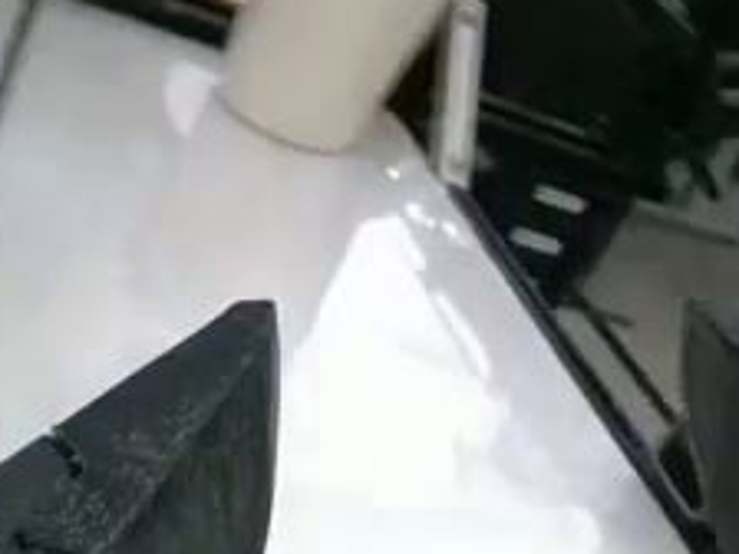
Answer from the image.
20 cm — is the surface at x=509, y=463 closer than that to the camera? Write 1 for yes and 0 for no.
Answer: 0
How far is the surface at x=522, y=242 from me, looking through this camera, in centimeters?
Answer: 95.9 cm.
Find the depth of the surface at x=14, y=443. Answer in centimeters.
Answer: 34.6 cm.
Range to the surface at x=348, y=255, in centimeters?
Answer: 58.0 cm.
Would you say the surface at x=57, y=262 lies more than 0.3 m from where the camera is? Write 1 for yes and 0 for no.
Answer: 1
